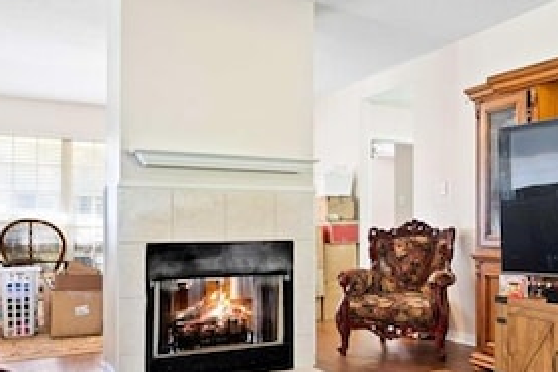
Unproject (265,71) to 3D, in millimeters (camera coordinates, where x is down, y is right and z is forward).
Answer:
(-756, -55, 4068)

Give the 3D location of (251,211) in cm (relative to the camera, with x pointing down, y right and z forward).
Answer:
(18, -15, 395)

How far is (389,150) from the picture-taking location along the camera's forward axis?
720cm

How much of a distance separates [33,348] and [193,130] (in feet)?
8.33

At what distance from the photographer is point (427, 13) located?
4233 millimetres

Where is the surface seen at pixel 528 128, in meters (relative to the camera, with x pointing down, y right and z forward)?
(-0.32, 1.36, 3.01)

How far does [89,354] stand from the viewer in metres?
4.79

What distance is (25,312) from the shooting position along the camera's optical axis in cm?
579

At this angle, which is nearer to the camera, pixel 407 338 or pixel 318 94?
pixel 407 338

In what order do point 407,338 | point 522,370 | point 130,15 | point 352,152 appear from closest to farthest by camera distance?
point 522,370, point 130,15, point 407,338, point 352,152

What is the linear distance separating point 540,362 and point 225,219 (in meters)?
2.13

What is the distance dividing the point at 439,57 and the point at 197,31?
2.24 metres

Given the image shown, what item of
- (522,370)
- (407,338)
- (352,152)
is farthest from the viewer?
(352,152)

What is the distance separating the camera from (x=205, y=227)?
12.6 ft

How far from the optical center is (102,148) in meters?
8.27

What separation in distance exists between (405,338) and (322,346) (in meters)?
0.69

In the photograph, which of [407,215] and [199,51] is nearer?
[199,51]

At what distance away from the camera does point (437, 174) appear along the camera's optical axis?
193 inches

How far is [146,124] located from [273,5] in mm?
1196

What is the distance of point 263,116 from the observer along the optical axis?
13.3 feet

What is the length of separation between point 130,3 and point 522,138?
243 centimetres

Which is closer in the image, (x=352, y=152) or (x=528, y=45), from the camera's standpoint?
(x=528, y=45)

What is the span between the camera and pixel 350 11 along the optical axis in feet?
14.2
